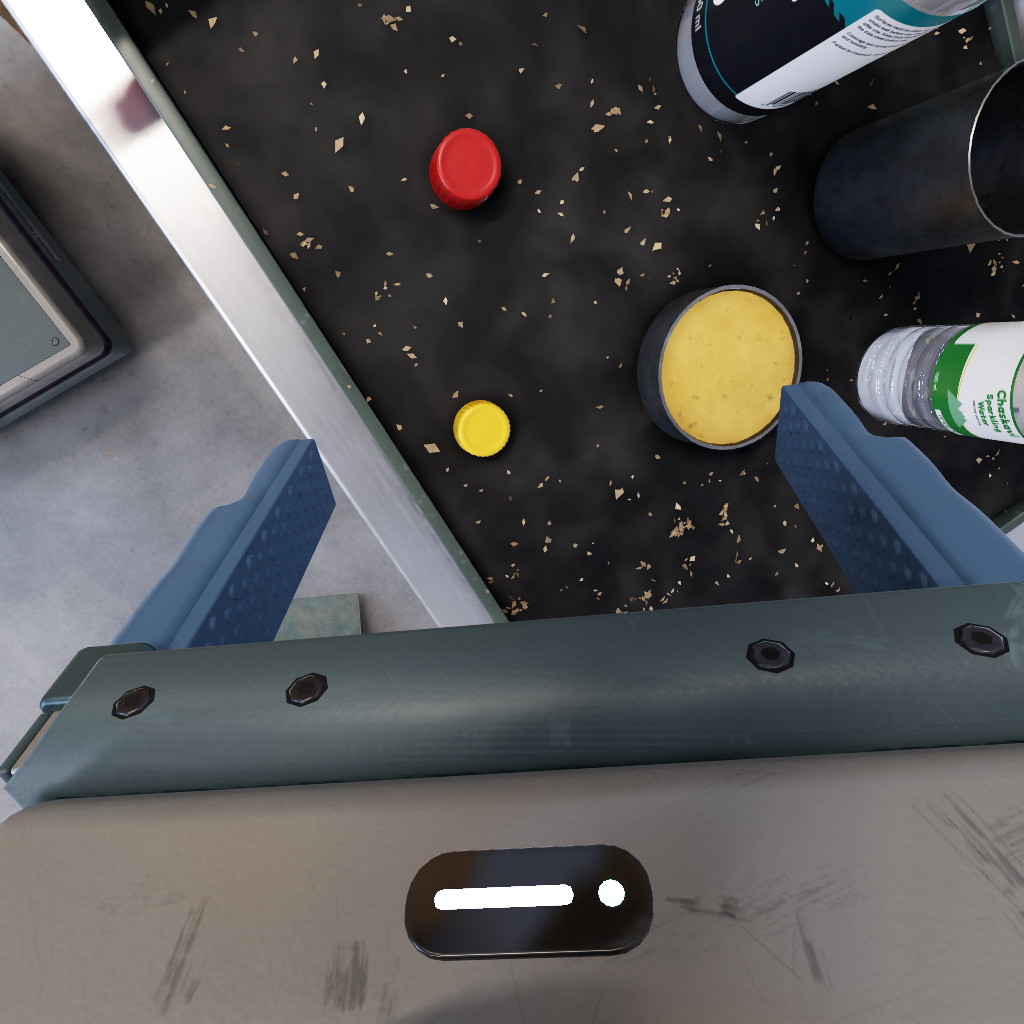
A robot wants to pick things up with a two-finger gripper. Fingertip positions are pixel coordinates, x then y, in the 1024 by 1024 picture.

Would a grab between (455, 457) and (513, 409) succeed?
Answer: Yes

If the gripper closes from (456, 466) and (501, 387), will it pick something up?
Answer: Yes

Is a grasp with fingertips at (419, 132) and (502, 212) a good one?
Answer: Yes

